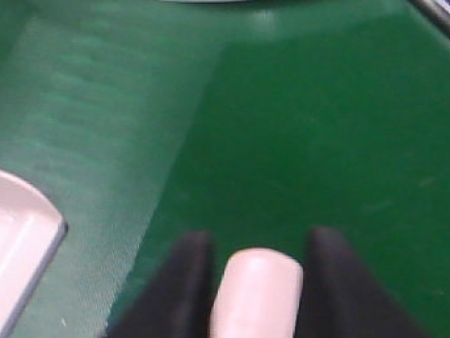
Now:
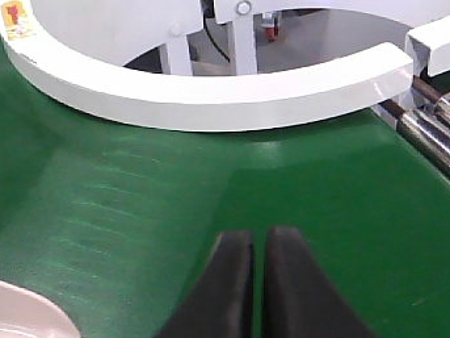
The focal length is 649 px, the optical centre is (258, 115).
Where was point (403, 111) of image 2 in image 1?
out of view
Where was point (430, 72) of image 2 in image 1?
out of view
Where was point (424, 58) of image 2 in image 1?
out of view
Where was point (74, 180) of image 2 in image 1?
[51, 53]
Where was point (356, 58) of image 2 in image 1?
out of view
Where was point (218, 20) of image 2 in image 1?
out of view
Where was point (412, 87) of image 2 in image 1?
out of view
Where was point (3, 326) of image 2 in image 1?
out of view
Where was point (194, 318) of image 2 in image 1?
on the gripper
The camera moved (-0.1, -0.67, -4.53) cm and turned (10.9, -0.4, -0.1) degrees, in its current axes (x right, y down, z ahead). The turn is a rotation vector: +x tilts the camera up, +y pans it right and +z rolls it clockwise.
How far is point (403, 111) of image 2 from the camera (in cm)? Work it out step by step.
In image 1: out of view, so can't triangulate
Estimated depth ~ 59.0 cm
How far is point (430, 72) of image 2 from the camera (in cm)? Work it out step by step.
In image 1: out of view, so can't triangulate
Estimated depth ~ 60.2 cm
